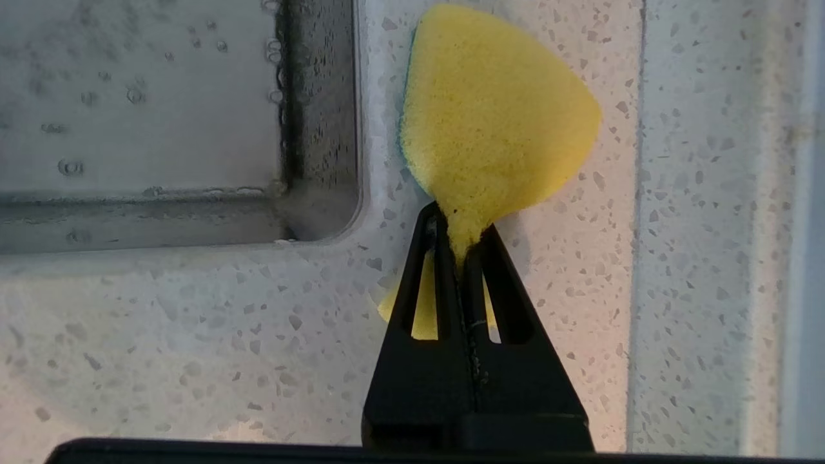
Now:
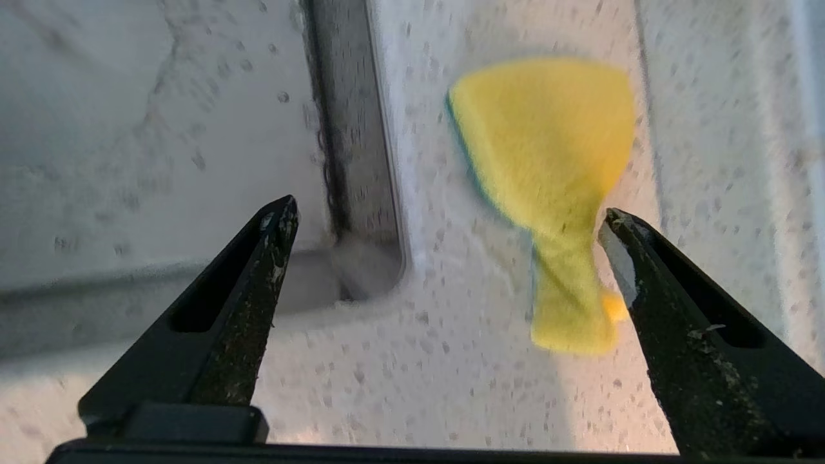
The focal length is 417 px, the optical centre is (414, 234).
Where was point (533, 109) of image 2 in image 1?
[522, 42]
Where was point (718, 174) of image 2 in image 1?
[707, 145]
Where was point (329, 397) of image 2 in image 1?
[253, 348]
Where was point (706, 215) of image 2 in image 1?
[687, 188]
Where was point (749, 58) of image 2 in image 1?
[755, 21]
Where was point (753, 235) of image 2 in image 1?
[733, 212]
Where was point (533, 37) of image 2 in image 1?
out of view
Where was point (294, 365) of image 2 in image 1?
[213, 307]
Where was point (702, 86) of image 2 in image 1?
[702, 47]
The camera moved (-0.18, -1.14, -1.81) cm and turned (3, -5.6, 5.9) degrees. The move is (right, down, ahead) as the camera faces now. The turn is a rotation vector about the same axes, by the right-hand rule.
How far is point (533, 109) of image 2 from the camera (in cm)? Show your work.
Same point in image 1: (522, 42)
Lens distortion: small
Without the rotation = (522, 42) rotated by (-3, 5.6, -5.9) degrees = (544, 51)
Parallax in y = 51 - 109 = -58 px
Pixels from centre = 51 - 234 = -183 px
Depth = (focal length * move down - pixels from centre * move ahead) / parallax = (417 * (-1.14) - (-183) * (-1.81)) / (-58) = (-475.38 - 331.23) / (-58) = -806.61 / (-58) = 13.9 cm
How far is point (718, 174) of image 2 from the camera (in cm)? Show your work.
Same point in image 1: (707, 145)
Lens distortion: small
Without the rotation = (707, 145) rotated by (-3, 5.6, -5.9) degrees = (758, 128)
Parallax in y = 128 - 174 = -46 px
Pixels from centre = 128 - 234 = -106 px
Depth = (focal length * move down - pixels from centre * move ahead) / parallax = (417 * (-1.14) - (-106) * (-1.81)) / (-46) = (-475.38 - 191.86) / (-46) = -667.24 / (-46) = 14.5 cm
